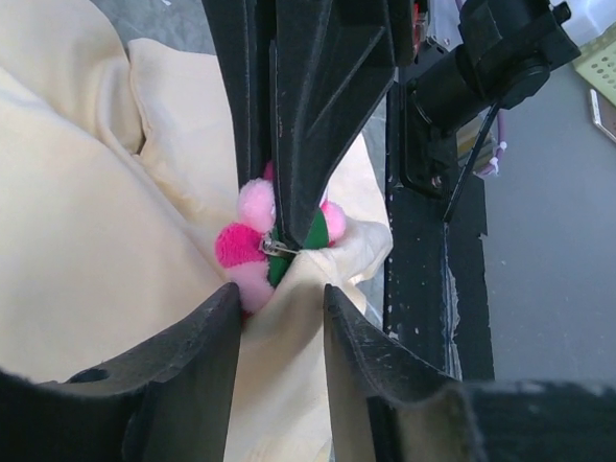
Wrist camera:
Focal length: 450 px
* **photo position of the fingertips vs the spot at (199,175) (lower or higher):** Lower.
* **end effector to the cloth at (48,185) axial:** 9.7 centimeters.
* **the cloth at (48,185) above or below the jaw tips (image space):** Above.
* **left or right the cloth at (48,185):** Left.
